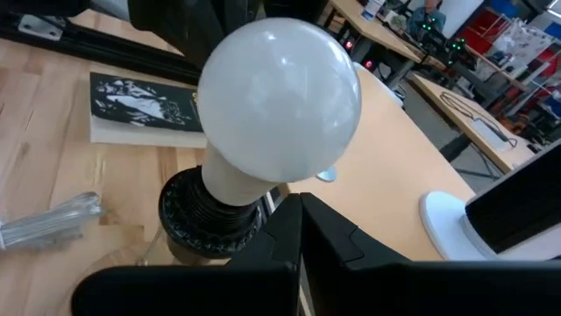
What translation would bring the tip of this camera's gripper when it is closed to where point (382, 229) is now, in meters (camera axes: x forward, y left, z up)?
(0.427, -0.186, -0.119)

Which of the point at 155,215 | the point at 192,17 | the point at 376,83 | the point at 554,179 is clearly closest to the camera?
the point at 192,17

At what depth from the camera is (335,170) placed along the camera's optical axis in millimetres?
595

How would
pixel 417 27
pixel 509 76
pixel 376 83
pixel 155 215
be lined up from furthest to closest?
pixel 509 76 → pixel 417 27 → pixel 376 83 → pixel 155 215

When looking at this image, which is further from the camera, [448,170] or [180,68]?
[448,170]

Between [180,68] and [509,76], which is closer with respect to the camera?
[180,68]

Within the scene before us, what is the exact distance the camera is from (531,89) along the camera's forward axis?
174.83 inches

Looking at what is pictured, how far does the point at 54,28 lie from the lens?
1.504ft

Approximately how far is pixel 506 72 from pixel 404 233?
5280mm

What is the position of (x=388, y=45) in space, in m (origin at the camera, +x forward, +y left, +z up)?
(2.278, -0.887, 0.889)

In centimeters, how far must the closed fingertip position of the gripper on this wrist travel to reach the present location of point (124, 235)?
27.8

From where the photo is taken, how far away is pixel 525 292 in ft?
0.12

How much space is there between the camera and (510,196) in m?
0.55

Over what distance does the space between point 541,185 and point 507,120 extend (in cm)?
561.4

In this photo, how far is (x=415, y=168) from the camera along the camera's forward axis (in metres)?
0.80

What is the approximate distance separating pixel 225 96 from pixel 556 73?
21.144 ft

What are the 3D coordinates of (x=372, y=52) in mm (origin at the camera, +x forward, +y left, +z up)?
(2639, -880, 964)

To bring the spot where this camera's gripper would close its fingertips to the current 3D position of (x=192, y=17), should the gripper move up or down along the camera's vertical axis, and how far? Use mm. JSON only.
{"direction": "up", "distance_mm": 86}

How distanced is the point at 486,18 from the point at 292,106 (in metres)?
6.21

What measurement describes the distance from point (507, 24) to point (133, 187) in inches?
242.64

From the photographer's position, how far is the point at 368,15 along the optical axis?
2424 mm

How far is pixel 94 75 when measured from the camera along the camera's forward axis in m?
0.43

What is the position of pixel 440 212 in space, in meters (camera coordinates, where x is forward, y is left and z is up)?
(0.652, -0.373, -0.130)

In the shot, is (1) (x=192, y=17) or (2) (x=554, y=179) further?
(2) (x=554, y=179)

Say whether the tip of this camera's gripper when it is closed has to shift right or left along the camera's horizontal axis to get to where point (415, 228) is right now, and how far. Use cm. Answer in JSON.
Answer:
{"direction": "right", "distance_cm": 27.4}

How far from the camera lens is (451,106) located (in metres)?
1.36

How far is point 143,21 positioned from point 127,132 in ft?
0.89
